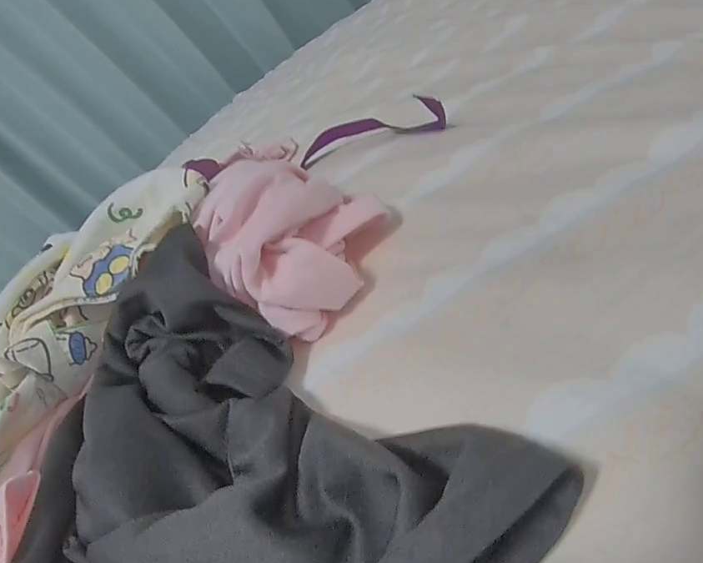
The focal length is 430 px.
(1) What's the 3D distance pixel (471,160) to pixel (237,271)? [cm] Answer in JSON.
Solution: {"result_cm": 13.5}
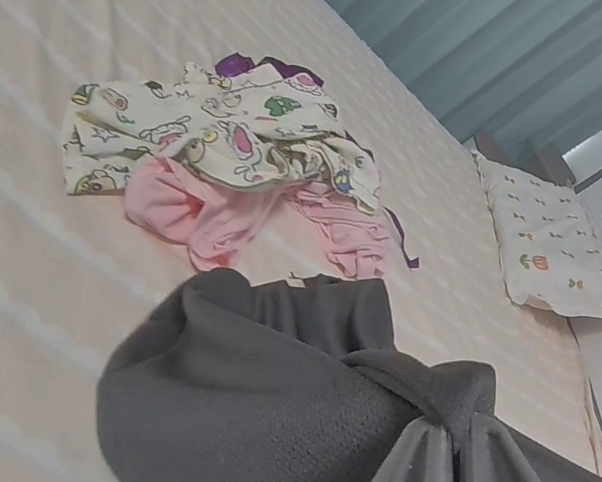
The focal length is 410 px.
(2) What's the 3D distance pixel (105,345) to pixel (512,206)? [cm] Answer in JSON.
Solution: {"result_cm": 110.4}
